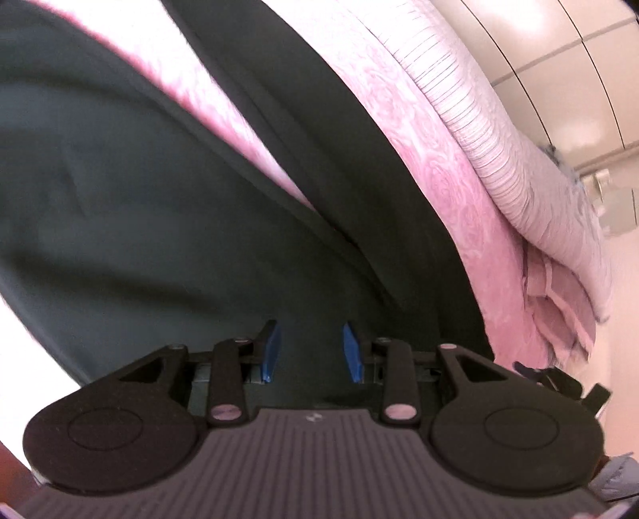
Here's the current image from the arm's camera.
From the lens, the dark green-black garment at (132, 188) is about 17.3 cm away.
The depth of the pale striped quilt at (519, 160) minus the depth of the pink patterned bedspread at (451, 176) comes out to 10.4 cm.
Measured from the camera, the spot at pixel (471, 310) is 43.0 cm away.
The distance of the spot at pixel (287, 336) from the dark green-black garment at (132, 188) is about 15.4 cm.
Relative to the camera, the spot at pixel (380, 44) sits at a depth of 50.1 cm.
